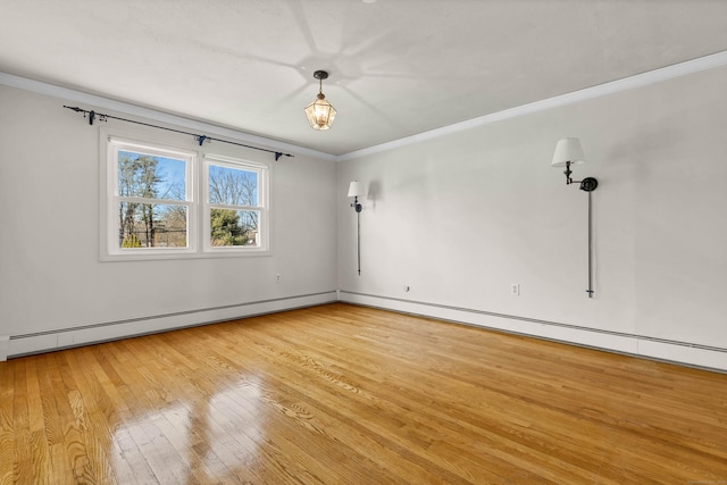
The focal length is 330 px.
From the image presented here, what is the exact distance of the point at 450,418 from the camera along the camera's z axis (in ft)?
6.86

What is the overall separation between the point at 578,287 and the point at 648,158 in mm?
1387

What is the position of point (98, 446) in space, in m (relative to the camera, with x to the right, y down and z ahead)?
(-1.43, 1.10, 1.80)

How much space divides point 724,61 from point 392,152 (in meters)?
3.59

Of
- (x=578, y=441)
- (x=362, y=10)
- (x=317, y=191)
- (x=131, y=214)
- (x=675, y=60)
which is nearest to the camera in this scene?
(x=578, y=441)

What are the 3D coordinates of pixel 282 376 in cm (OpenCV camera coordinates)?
(-67, 111, 277)

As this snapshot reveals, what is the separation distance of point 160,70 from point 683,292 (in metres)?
5.11

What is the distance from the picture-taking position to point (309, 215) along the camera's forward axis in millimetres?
5762

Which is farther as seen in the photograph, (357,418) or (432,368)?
(432,368)

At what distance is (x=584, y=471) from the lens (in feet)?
5.23

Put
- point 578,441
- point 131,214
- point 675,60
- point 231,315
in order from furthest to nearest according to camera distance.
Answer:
point 231,315, point 131,214, point 675,60, point 578,441

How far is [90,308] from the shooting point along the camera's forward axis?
11.8ft

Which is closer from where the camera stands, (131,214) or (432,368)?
(432,368)

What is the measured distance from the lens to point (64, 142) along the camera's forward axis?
3.47 m

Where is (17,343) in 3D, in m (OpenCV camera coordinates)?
(-3.31, 0.97, 3.20)

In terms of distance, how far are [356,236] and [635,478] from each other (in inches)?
184

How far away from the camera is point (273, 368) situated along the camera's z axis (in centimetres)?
294

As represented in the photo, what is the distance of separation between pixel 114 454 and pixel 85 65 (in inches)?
125

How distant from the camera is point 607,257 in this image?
132 inches

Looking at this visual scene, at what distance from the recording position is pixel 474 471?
1602 mm

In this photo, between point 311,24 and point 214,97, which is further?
point 214,97

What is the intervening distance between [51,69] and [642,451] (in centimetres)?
523

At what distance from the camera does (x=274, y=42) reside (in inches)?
103
